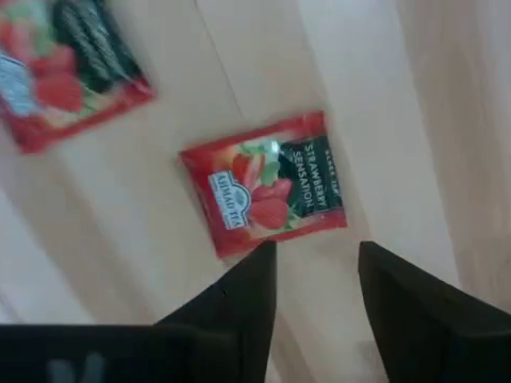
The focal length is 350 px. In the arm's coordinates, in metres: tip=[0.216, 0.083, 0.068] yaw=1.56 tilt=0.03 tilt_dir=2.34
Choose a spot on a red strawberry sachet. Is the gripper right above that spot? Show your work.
Red strawberry sachet: pixel (264, 170)
Where the gripper would land: (303, 179)
Error right in the image ≈ -0.020 m
Error up in the image ≈ 0.005 m
Image right, in the arm's axes = (cos(yaw), sin(yaw)) = (cos(1.56), sin(1.56)) = (0.011, 1.000)
Image up, in the arm's axes = (-sin(yaw), cos(yaw)) = (-1.000, 0.011)
Move = error right × image right + error up × image up = -0.020 × (0.011, 1.000) + 0.005 × (-1.000, 0.011) = (-0.005, -0.020) m
New position = tip + move = (0.216, 0.083) + (-0.005, -0.020) = (0.211, 0.063) m
Distance to move = √((-0.005)² + (-0.020)²) = 0.021 m
Lined up (within 0.02 m)? 0.021 ≥ 0.02, so no
